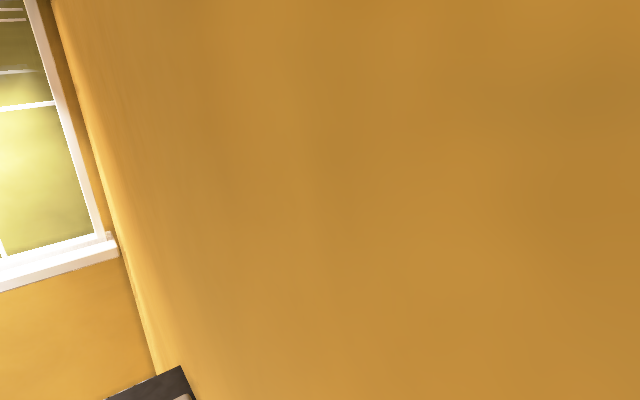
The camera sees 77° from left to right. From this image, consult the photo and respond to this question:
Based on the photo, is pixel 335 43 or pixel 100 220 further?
pixel 100 220

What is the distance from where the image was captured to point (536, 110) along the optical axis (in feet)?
0.362

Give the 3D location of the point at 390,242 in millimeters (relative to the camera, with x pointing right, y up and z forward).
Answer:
(31, -19, 180)

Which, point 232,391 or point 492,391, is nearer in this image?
point 492,391

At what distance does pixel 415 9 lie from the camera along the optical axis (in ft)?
0.443

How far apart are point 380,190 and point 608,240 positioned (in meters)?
0.088

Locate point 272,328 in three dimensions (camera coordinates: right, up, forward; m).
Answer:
(-0.041, -0.111, 0.351)

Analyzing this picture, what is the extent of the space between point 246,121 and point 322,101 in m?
0.099

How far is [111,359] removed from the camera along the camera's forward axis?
2251 millimetres

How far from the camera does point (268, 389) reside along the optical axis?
41.4 cm

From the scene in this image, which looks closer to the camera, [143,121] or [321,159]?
[321,159]

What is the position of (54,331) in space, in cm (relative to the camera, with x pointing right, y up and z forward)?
(-133.2, -66.0, 203.4)

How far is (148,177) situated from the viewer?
705mm

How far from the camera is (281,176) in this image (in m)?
0.256

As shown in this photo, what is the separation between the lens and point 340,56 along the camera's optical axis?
0.573 ft

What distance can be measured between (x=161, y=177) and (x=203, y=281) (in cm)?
17.3

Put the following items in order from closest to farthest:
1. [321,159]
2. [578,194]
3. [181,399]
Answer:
[578,194] < [321,159] < [181,399]

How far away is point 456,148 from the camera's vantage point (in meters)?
0.136

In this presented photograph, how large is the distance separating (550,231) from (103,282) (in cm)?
234.2

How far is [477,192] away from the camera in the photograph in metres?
0.134

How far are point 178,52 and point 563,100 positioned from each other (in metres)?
0.344

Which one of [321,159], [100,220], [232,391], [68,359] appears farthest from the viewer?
[68,359]

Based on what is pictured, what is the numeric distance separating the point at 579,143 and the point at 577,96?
0.012m
